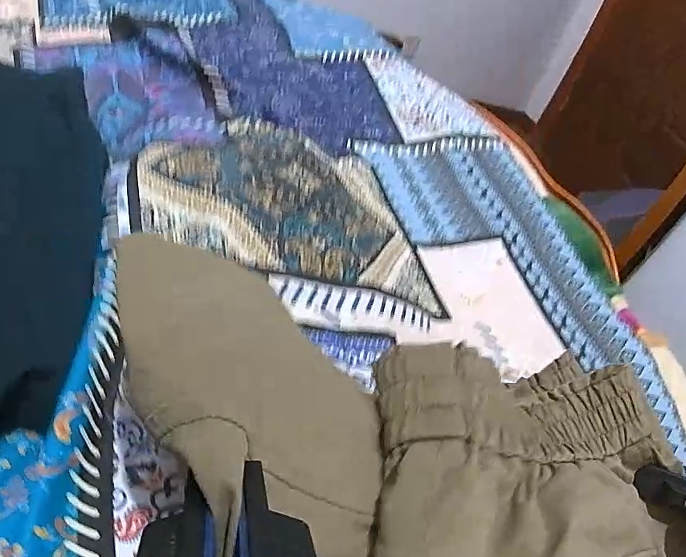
Input: Estimate how far from the lens the patterned blue bedspread near (288, 100) is. I need it in centimetres.
Output: 52.5cm.
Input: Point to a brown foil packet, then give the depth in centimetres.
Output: Not in the image.
Input: Where in the image can you see the waistband?
Output: (569, 389)
Input: At what distance from the camera does the point at (508, 281) appear? I need it in centimetres.
Output: 42.2cm.
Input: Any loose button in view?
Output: No.
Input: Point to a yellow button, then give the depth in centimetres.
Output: Yellow button not visible.
